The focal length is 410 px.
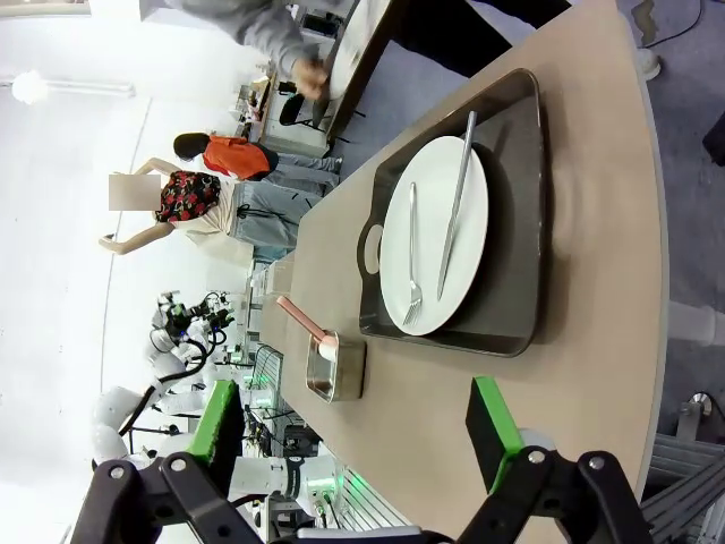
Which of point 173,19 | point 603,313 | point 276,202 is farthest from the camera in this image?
point 173,19

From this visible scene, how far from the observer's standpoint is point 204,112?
4.758 m

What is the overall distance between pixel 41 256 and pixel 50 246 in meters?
0.172

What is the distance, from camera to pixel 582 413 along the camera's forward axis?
0.935 ft

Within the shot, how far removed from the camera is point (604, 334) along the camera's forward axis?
280mm

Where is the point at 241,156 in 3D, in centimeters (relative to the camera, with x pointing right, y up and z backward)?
(-126.3, 126.6, -401.3)

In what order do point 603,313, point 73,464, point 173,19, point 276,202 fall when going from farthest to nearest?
point 73,464 > point 173,19 > point 276,202 > point 603,313

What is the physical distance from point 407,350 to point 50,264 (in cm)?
500.1

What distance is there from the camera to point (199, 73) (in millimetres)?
4142

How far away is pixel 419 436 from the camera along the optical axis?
1.652 feet

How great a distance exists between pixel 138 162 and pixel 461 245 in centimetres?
507.0

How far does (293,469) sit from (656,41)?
176.6cm

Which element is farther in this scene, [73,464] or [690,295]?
[73,464]

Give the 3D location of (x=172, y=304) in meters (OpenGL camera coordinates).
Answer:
(-0.606, -0.080, -1.210)

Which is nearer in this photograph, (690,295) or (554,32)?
(554,32)

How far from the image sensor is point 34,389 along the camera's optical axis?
142.42 inches

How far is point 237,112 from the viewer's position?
15.510 ft

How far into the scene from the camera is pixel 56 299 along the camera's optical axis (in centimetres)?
386.0

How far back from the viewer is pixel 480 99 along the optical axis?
42.2 cm

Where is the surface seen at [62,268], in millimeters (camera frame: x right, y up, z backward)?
(-3539, 130, -3928)

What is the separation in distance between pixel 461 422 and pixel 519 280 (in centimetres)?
17.0

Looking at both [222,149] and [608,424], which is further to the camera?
[222,149]

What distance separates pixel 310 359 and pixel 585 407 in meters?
0.619
